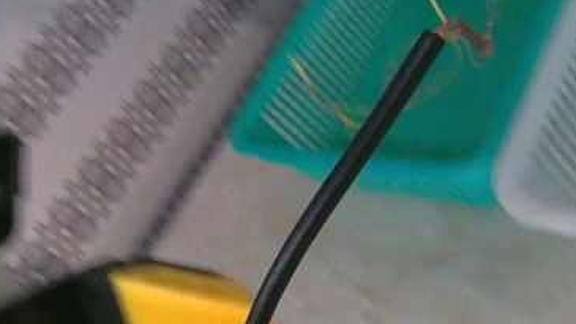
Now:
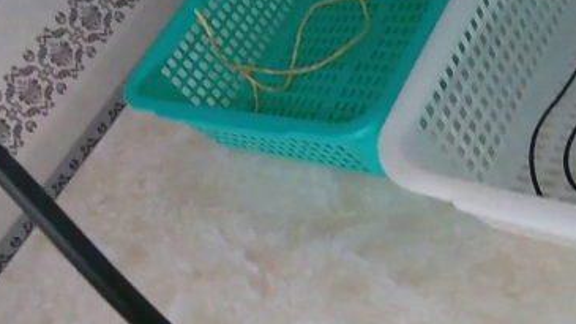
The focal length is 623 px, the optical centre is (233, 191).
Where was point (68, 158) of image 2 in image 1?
[164, 201]
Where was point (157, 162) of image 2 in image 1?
[257, 202]
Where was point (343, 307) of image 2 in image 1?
out of view
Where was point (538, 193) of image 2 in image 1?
out of view
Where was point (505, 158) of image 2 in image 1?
out of view
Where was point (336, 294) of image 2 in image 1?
out of view
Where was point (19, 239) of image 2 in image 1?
hidden
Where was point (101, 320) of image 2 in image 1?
out of view
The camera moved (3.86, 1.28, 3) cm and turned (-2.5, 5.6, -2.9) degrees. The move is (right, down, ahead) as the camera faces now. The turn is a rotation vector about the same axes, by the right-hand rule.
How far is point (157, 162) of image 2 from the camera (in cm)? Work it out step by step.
Match in image 1: (257, 202)
Lens distortion: small
Corrected for the turn = (257, 202) rotated by (2.5, -5.6, 2.9) degrees = (196, 174)
Parallax in x = 196 - 157 = 39 px
Pixels from centre = 196 - 233 = -37 px
Depth = (focal length × move right - pixels from centre × move ahead) / parallax = (623 × 3.86 - (-37) × 3) / 39 = (2404.78 - (-111)) / 39 = 2515.78 / 39 = 64.5 cm
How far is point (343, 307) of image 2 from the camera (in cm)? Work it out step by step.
Match in image 1: out of view, so can't triangulate
Depth by eye ≈ 44.2 cm
